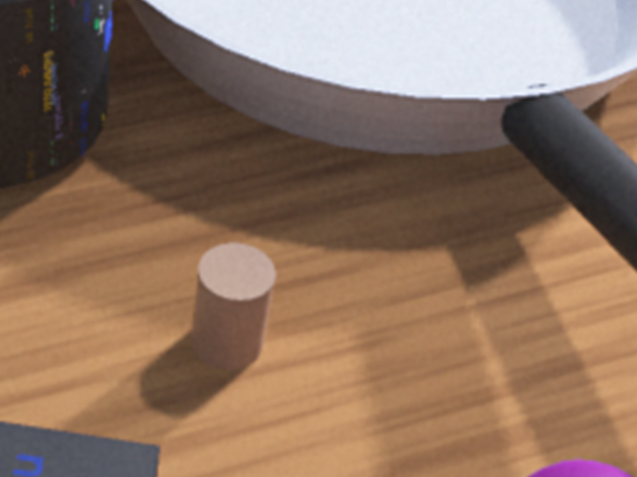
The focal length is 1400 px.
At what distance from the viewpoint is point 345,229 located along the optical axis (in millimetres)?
458

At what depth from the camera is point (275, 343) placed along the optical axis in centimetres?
42.0

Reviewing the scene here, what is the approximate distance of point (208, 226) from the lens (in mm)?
450

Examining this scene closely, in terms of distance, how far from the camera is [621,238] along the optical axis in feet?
1.32

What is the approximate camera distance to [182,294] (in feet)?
1.40

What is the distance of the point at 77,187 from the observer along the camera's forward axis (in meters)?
0.45
